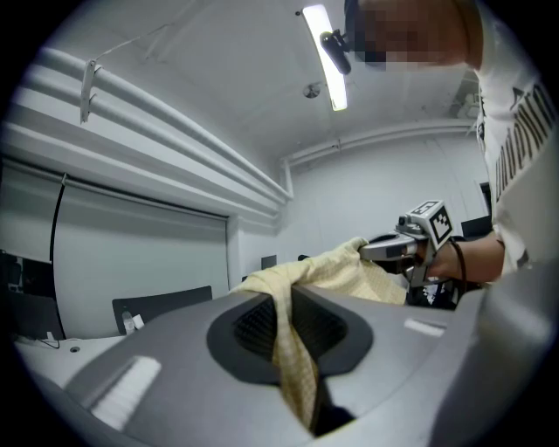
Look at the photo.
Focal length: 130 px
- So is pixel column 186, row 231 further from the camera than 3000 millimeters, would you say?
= no
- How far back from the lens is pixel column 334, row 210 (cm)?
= 205.8
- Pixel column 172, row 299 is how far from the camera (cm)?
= 71.6
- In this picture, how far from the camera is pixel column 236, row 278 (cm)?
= 146.4
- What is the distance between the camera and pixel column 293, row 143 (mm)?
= 2263
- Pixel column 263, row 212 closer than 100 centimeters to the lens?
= no
